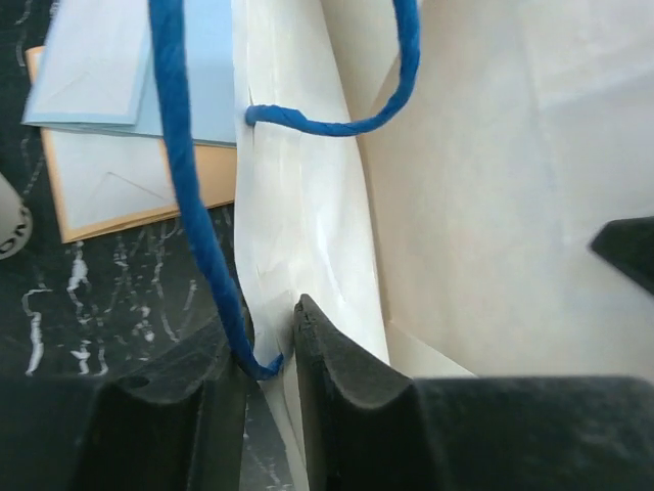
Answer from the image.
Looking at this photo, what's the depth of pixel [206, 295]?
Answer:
Looks like 38.2 centimeters.
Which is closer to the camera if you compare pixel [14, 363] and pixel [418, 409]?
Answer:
I'd say pixel [418, 409].
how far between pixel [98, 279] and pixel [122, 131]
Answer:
About 13.9 centimeters.
